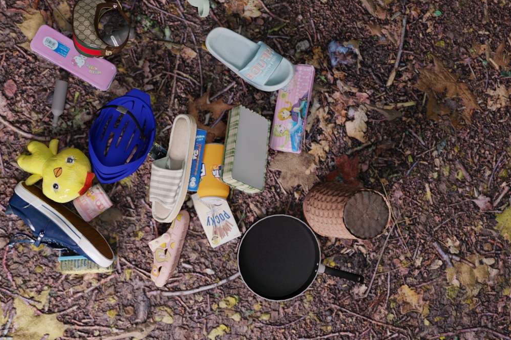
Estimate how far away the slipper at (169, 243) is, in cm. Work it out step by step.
Edge pixels: (180, 211), (158, 287)
Real size across the view ≈ 19.8 cm
Size in pixels = √((180 - 158)² + (287 - 211)²) = 79 px
Focal length ≈ 470 px
Depth = focal length × real size / size in pixels = 470 × 19.8 / 79 = 117.8 cm
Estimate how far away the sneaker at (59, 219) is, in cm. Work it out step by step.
Edge pixels: (10, 197), (109, 266)
Real size across the view ≈ 28.4 cm
Size in pixels = √((109 - 10)² + (266 - 197)²) = 121 px
Depth = focal length × real size / size in pixels = 470 × 28.4 / 121 = 110.3 cm
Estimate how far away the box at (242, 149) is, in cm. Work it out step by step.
Edge pixels: (251, 110), (240, 191)
Real size across the view ≈ 20.2 cm
Size in pixels = √((251 - 240)² + (191 - 110)²) = 82 px
Depth = focal length × real size / size in pixels = 470 × 20.2 / 82 = 115.8 cm
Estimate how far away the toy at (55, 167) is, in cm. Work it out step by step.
Edge pixels: (26, 147), (91, 185)
Real size across the view ≈ 18.0 cm
Size in pixels = √((91 - 26)² + (185 - 147)²) = 75 px
Depth = focal length × real size / size in pixels = 470 × 18.0 / 75 = 112.8 cm
